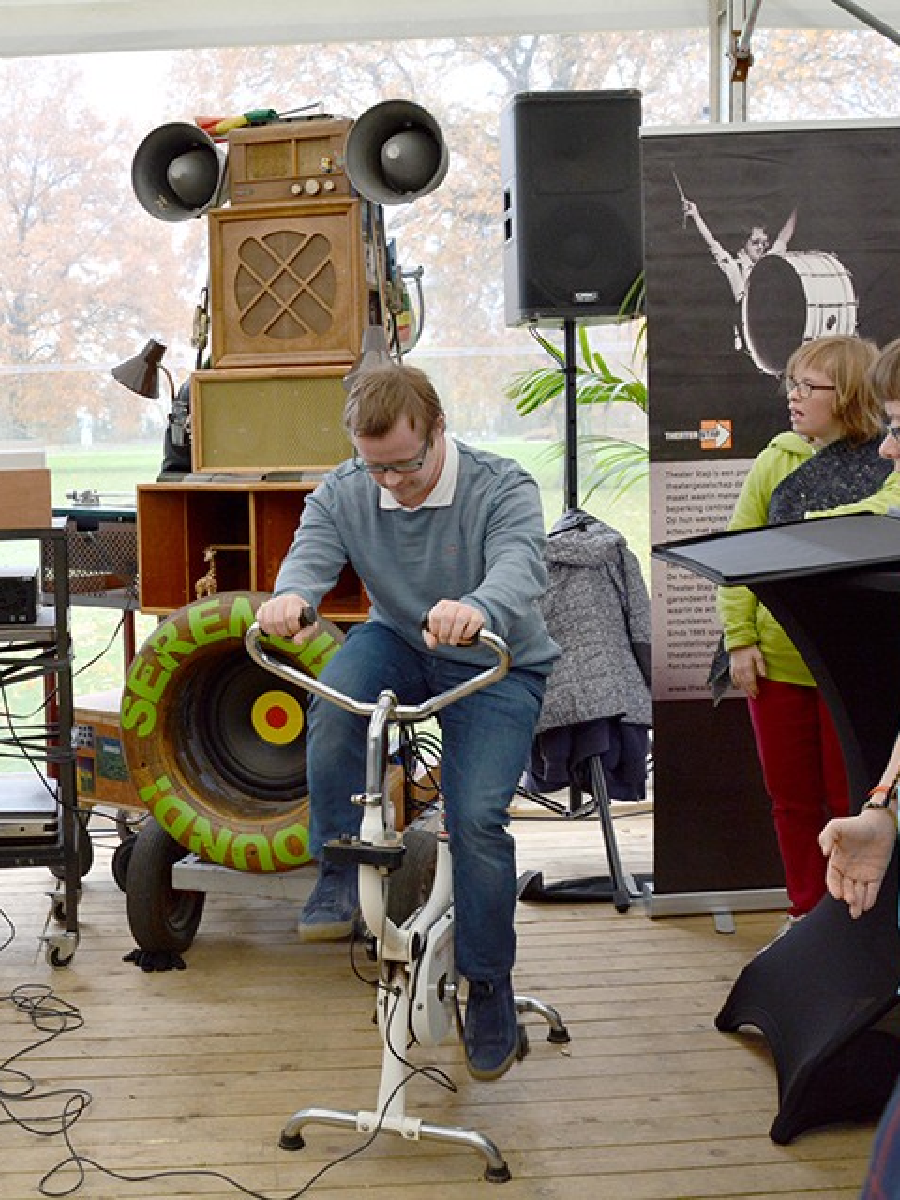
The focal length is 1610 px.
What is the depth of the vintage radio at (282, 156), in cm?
443.4
